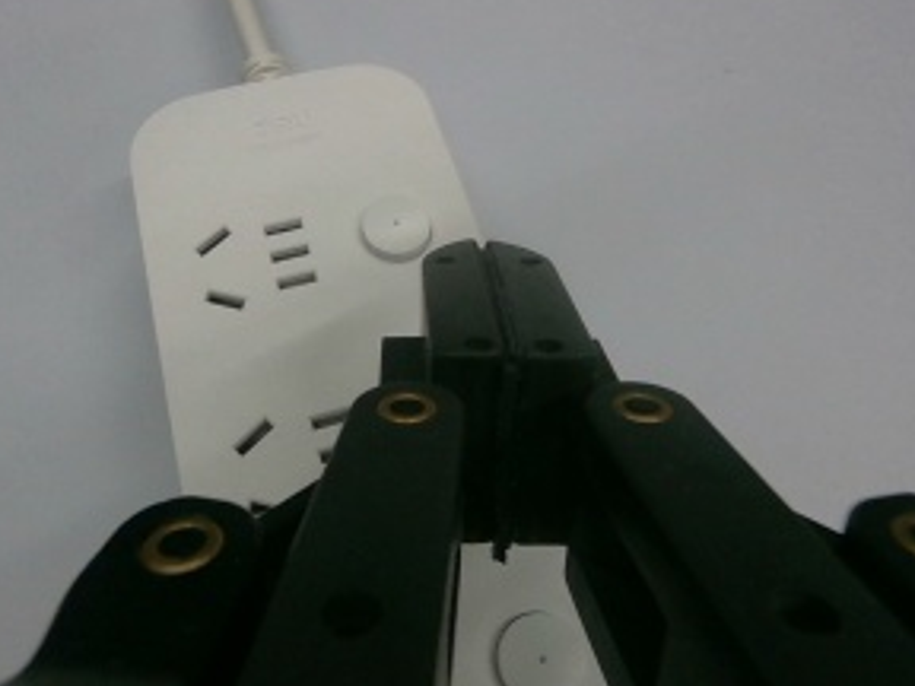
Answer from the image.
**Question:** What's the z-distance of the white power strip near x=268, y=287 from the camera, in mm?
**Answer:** Approx. 135 mm.

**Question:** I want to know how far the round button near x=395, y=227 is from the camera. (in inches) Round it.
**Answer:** Approx. 5 in.

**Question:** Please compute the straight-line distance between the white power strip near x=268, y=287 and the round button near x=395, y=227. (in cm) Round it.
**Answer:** Approx. 3 cm.

